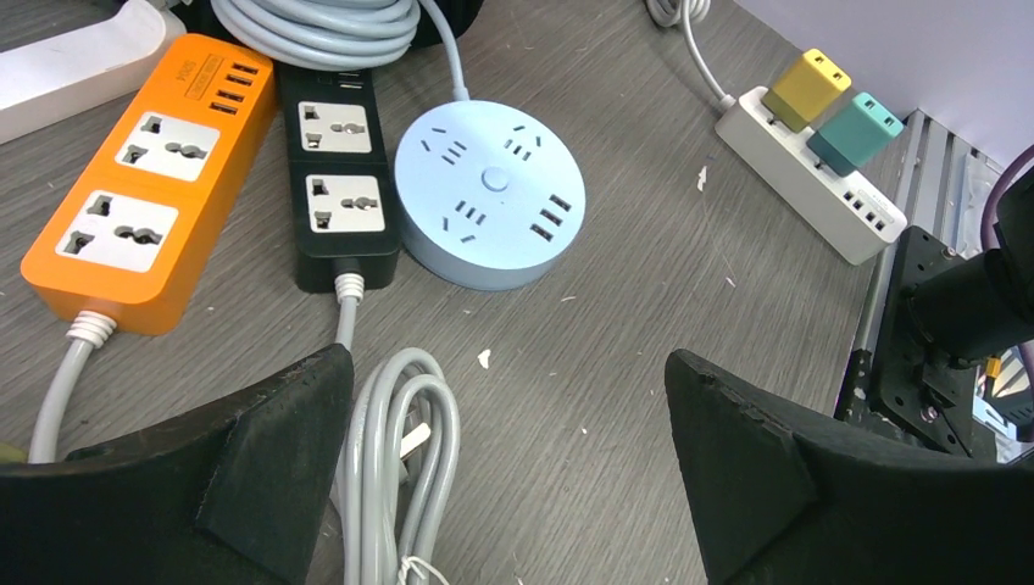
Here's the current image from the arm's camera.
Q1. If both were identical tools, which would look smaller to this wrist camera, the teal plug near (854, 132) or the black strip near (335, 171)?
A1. the teal plug

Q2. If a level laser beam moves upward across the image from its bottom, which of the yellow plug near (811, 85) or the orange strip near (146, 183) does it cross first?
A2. the orange strip

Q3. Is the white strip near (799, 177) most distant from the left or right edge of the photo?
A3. left

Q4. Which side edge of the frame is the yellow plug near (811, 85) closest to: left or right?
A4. right

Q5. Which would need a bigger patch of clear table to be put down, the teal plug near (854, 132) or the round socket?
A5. the round socket

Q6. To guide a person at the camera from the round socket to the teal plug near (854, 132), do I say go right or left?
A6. right

